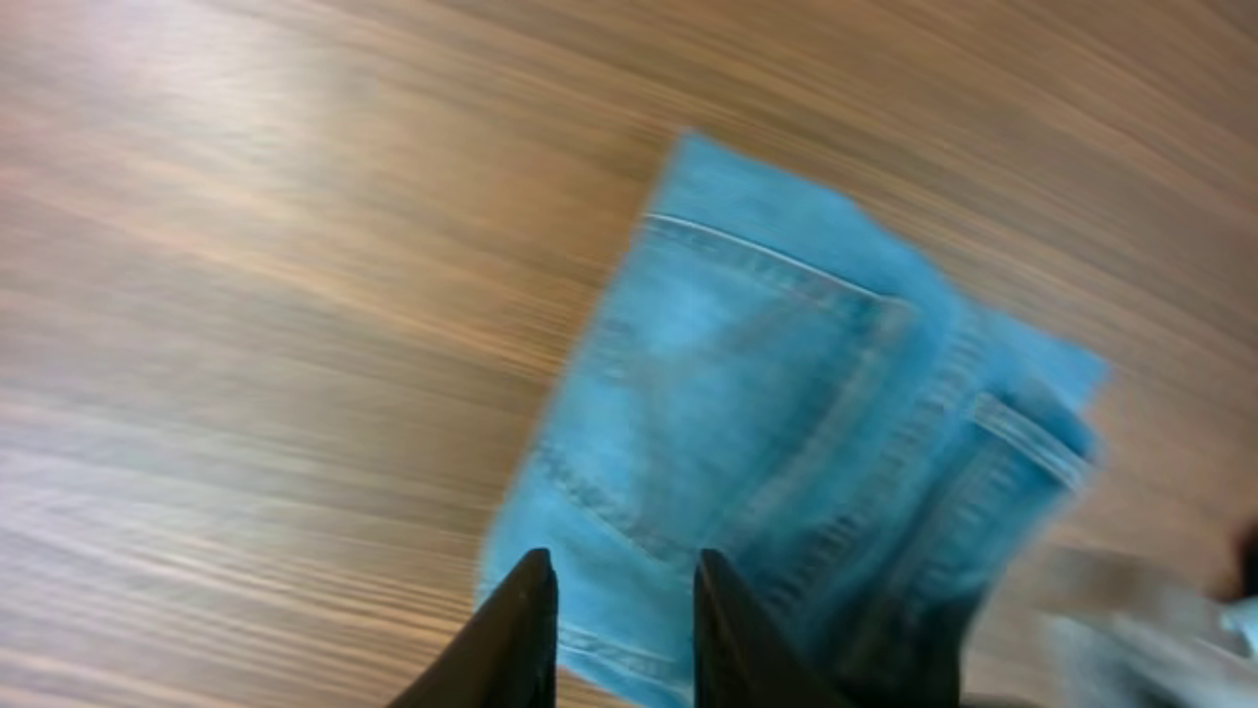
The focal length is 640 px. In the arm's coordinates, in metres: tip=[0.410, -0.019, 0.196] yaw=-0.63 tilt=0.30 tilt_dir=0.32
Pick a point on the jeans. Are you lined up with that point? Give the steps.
Jeans: at (810, 419)
Where the gripper would land: (550, 333)
Error right in the image ≈ 0.133 m
Error up in the image ≈ -0.048 m
Image right, in the arm's axes = (cos(yaw), sin(yaw)) = (cos(-0.63), sin(-0.63)) = (0.808, -0.589)
Image up, in the arm's axes = (-sin(yaw), cos(yaw)) = (0.589, 0.808)
Move = error right × image right + error up × image up = 0.133 × (0.808, -0.589) + (-0.048) × (0.589, 0.808) = (0.079, -0.117) m
Target = tip + move = (0.410, -0.019) + (0.079, -0.117) = (0.489, -0.136) m
Length of the move = √(0.079² + (-0.117)²) = 0.141 m
Lined up (within 0.02 m)? 0.141 ≥ 0.02, so no
